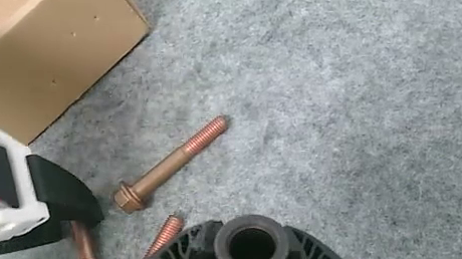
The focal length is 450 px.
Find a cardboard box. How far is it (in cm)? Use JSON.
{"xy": [44, 19], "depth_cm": 25.0}
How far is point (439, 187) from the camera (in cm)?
22.1
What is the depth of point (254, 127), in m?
0.260
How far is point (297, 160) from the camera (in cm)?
24.6
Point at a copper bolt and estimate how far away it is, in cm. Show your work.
Position in the image: (130, 198)
Endpoints: (118, 204), (219, 135)
Span in the image = sqrt((219 - 118)**2 + (204 - 135)**2) = 122 px
Real span ~ 6.7 cm
Depth = focal length * real span / span in the image = 450 * 6.7 / 122 = 24.7 cm
